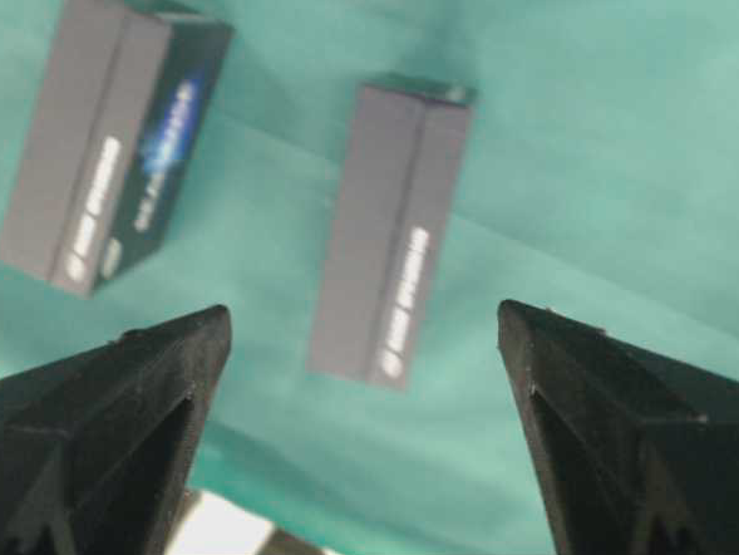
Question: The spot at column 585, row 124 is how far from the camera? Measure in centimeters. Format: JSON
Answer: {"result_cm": 43.3}

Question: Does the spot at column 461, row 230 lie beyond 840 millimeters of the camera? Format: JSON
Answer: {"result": false}

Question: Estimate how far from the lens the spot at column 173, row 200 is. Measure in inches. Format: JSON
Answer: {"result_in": 18.5}

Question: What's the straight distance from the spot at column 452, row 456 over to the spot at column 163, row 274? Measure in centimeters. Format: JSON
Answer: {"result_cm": 20.8}

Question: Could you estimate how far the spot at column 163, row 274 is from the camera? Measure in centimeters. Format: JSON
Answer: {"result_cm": 49.0}

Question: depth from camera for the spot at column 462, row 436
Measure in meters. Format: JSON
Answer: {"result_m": 0.496}

